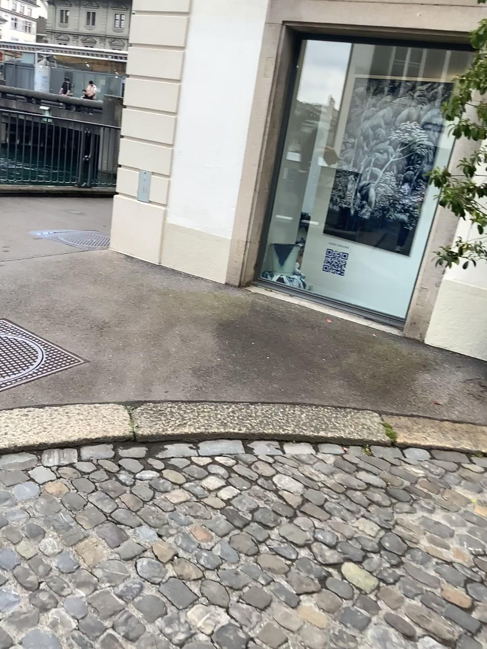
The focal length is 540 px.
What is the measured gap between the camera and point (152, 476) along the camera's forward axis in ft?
7.50

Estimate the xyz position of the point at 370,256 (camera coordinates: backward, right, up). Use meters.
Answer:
(-4.63, 1.10, 0.53)

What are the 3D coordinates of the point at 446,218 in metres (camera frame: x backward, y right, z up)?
(-3.98, 1.50, 0.73)

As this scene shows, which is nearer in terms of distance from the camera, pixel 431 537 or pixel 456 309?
pixel 431 537

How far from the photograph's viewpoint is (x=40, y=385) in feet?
9.27

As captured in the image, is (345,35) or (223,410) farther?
(345,35)

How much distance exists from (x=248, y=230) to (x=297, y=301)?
777mm

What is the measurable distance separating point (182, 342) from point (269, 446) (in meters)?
1.19

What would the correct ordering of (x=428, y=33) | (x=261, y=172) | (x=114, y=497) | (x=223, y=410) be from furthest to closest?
(x=261, y=172)
(x=428, y=33)
(x=223, y=410)
(x=114, y=497)

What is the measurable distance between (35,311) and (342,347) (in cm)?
216

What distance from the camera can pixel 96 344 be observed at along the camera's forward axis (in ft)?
11.1

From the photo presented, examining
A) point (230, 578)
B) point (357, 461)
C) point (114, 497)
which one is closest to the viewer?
point (230, 578)

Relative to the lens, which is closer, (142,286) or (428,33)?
(428,33)

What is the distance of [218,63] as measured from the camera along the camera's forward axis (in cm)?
465

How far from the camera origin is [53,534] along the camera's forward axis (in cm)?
189

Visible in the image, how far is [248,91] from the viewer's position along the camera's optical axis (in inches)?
178

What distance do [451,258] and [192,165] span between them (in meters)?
2.68

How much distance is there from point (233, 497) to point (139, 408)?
0.78m

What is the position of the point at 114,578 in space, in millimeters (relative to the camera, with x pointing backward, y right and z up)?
(-1747, -416, -844)

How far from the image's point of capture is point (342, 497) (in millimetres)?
2330

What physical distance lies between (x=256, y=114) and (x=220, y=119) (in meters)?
0.36

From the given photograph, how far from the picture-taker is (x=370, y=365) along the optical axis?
144 inches

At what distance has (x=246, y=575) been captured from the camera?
5.98ft
